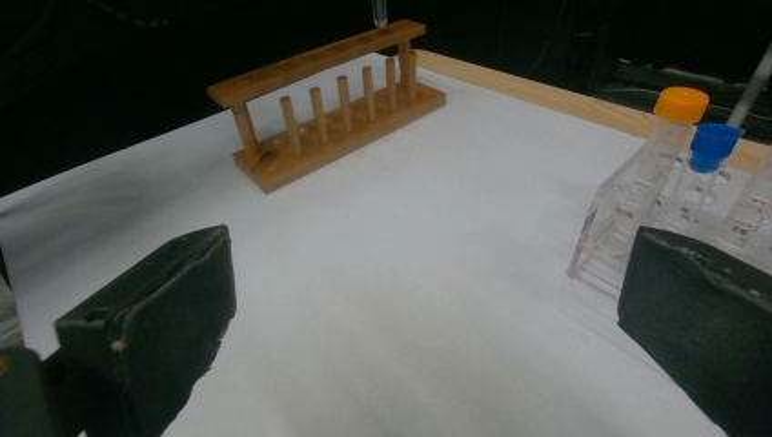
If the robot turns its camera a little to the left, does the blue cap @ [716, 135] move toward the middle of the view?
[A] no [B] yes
[A] no
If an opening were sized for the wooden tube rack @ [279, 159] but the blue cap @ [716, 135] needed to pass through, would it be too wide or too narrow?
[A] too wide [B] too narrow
[A] too wide
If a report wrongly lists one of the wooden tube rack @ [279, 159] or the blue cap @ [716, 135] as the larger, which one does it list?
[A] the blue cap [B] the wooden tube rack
[A] the blue cap
